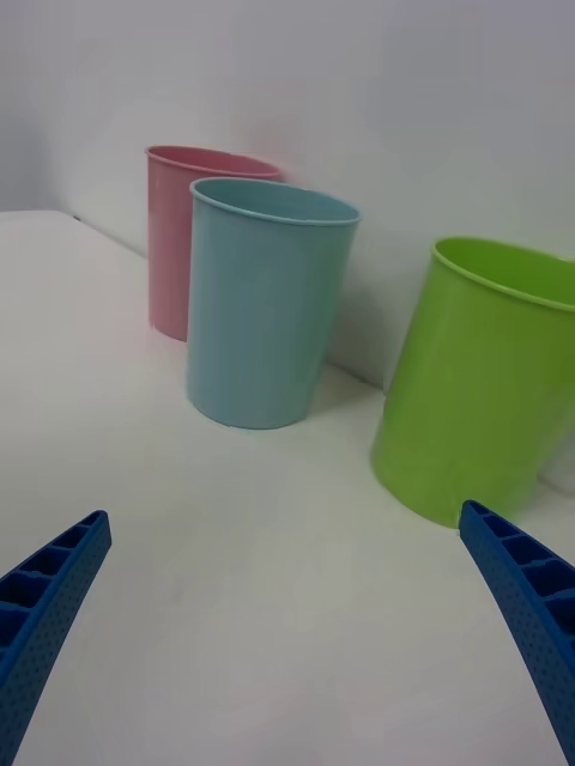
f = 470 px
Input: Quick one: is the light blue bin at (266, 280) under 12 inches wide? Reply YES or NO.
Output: YES
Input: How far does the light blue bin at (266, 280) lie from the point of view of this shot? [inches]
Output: 16.1 inches
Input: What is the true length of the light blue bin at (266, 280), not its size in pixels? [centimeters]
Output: 26.6 centimeters
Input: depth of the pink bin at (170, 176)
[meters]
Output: 0.526 meters
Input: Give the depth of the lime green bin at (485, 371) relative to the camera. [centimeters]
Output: 35.0 centimeters
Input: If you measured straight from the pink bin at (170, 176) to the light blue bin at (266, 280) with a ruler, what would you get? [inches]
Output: 8.5 inches
